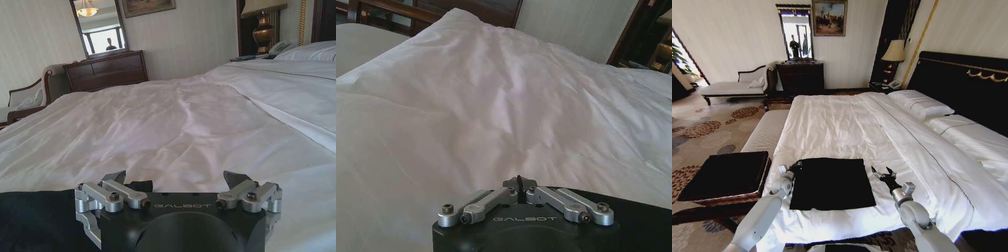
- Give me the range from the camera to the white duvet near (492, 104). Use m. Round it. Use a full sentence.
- The white duvet near (492, 104) sits 0.38 m from the camera.
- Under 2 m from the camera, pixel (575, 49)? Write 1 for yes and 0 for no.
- 0
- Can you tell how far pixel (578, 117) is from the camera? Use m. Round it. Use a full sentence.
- Pixel (578, 117) has a depth from the camera of 0.46 m.
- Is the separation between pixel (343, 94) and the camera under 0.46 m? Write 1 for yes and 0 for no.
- 1
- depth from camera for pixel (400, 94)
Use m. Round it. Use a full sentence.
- Measured from the camera, pixel (400, 94) is 0.29 m away.
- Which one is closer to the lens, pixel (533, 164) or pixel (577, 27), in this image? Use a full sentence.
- The nearer to the camera, of pixel (533, 164) and pixel (577, 27), is pixel (533, 164).
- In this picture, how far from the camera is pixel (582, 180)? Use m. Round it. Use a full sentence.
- In camera coordinates, pixel (582, 180) has a depth of 0.28 m.
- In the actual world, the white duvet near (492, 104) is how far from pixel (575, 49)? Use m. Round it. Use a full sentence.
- From the white duvet near (492, 104) to pixel (575, 49) it is 3.33 m.
